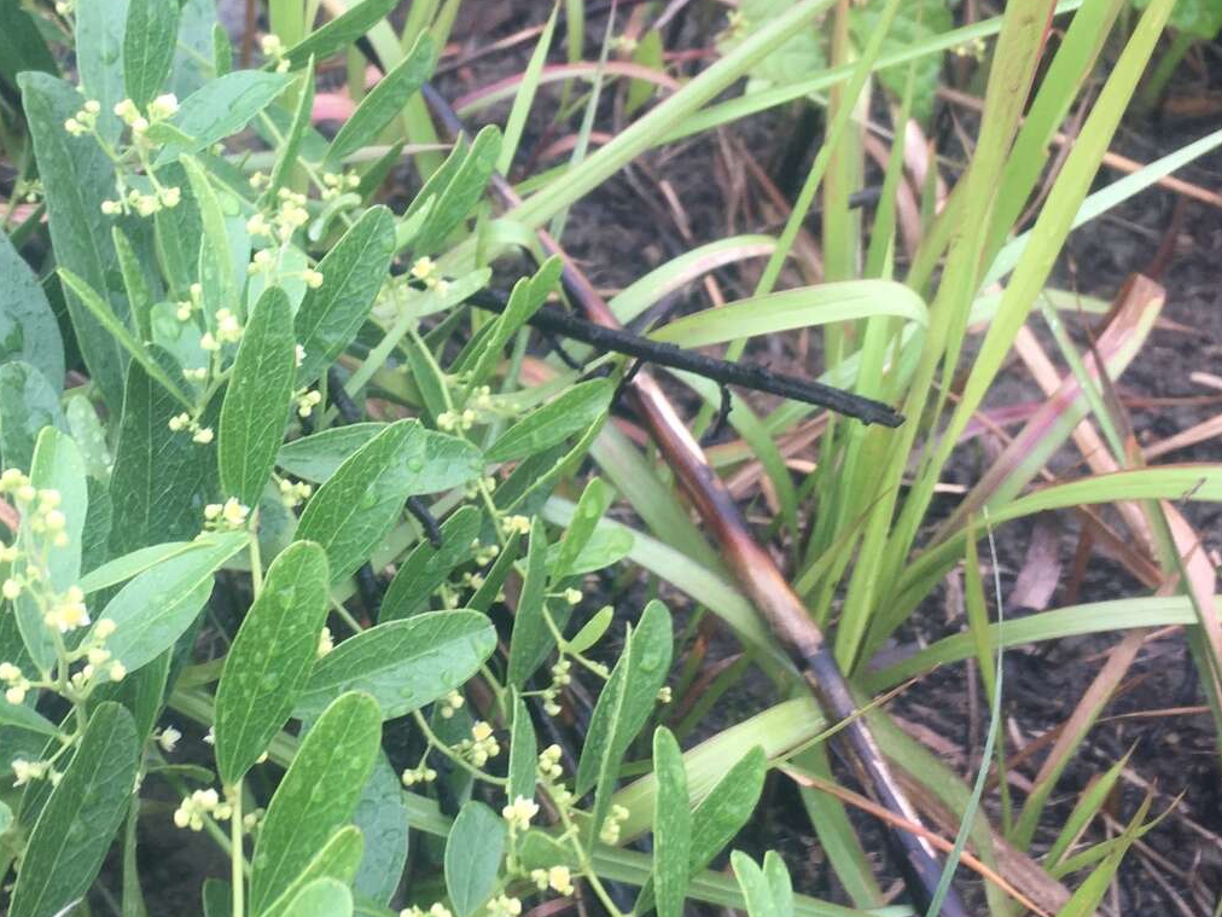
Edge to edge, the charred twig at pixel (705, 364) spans 4 millimeters.
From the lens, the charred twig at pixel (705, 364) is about 298 millimeters away.
